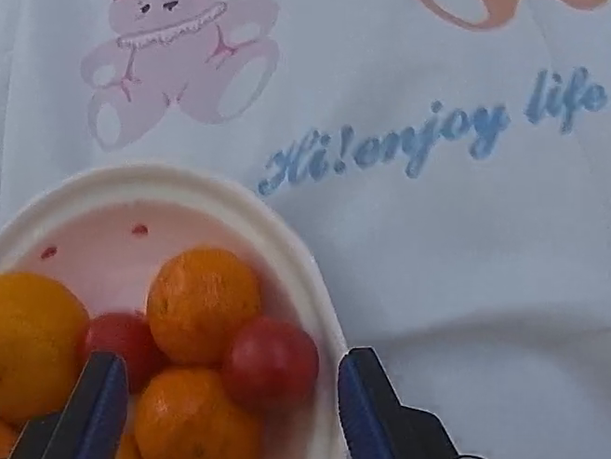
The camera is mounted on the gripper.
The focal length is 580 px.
**Question:** With only the camera's flash lighting them and equally reflective surfaces, which should I tell someone will look dimmer, the red tomato near (267, 371) or the pink rabbit?
A) the red tomato
B) the pink rabbit
**Answer:** B)

**Question:** If the pink rabbit were dragged vertically to the bottom of the photo, would the bottom-right quarter contain it?
A) no
B) yes
**Answer:** A)

**Question:** First claim: the pink rabbit is closer to the camera than the red tomato near (267, 371). Second claim: the red tomato near (267, 371) is closer to the camera than the pink rabbit. Which should be rejected, the second claim or the first claim?
A) the first claim
B) the second claim
**Answer:** A)

**Question:** From the camera's own point of view, is the pink rabbit toward its right or left?
A) left
B) right
**Answer:** A)

